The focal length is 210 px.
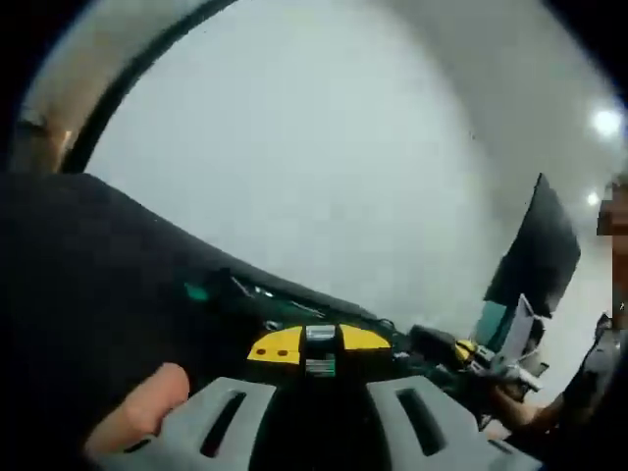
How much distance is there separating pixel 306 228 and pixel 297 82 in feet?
1.608

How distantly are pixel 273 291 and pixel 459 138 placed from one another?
4.935 ft

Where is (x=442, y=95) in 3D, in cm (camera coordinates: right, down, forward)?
(78.5, -87.4, 90.9)

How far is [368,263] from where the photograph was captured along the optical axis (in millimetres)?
867

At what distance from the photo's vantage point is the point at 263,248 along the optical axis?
0.626 m

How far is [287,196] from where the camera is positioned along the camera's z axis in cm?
62.4

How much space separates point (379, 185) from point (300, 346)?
31.20 inches

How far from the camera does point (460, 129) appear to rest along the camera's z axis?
3.535 feet

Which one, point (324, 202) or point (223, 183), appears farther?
point (324, 202)

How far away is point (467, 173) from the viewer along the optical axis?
1218 millimetres

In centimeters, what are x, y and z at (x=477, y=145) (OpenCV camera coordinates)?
(138.5, -76.9, 127.2)

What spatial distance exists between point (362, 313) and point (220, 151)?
2.470 ft

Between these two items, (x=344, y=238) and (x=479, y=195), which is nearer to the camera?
(x=344, y=238)

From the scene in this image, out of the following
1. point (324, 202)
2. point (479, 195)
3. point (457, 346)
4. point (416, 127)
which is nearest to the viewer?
point (457, 346)

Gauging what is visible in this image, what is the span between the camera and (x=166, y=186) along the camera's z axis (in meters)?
0.441

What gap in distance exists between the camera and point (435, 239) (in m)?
1.119

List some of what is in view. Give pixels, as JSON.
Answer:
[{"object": "dark toolbox", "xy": [118, 286]}]

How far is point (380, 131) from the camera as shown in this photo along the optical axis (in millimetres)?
734
